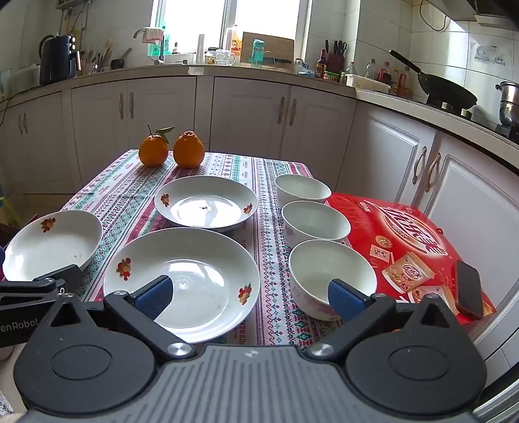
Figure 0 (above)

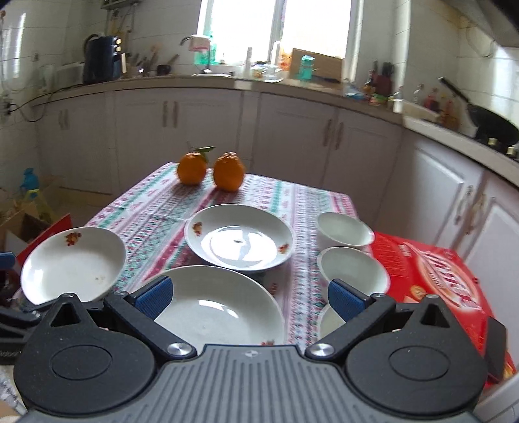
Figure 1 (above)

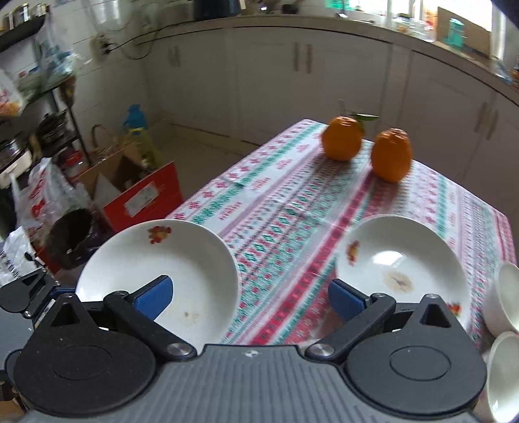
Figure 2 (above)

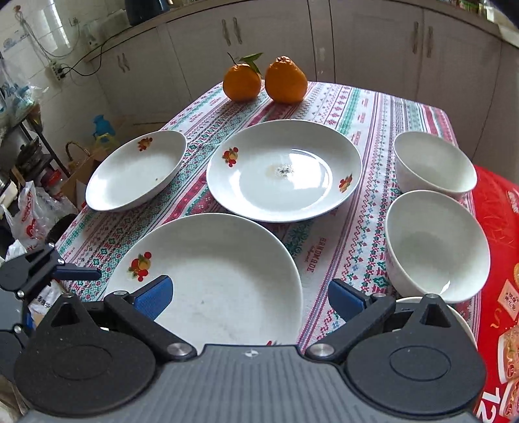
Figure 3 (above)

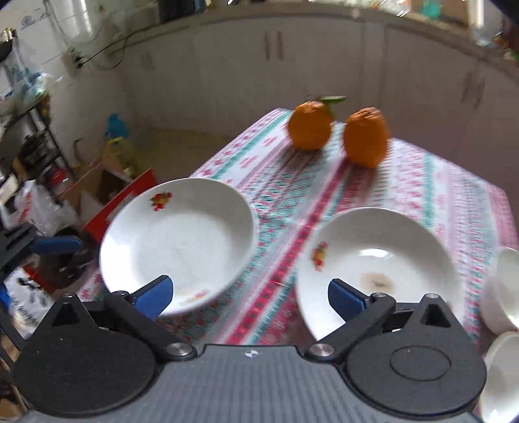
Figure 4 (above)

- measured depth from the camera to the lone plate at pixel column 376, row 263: 0.242 m
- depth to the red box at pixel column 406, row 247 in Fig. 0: 0.434 m
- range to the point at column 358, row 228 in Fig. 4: 0.251 m
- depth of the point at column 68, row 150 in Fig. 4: 1.226 m
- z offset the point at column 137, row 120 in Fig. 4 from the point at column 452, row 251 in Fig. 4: 1.385 m
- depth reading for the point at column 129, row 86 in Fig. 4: 1.366 m
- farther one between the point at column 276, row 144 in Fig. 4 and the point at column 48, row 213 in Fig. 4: The point at column 48, row 213 in Fig. 4
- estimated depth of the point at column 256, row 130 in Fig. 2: 1.282 m
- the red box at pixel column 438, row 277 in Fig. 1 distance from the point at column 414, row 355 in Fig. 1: 0.520 m
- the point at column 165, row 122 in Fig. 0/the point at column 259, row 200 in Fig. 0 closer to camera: The point at column 259, row 200 in Fig. 0
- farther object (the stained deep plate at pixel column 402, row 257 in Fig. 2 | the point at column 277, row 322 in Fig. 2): The stained deep plate at pixel column 402, row 257 in Fig. 2
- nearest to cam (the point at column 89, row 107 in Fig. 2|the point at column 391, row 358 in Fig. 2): The point at column 391, row 358 in Fig. 2
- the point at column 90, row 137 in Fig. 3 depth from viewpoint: 1.466 m
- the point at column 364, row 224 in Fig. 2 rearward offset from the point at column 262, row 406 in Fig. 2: 0.225 m
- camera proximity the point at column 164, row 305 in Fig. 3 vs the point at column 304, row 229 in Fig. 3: The point at column 164, row 305 in Fig. 3
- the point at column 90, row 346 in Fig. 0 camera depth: 0.048 m
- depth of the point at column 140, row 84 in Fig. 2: 1.443 m
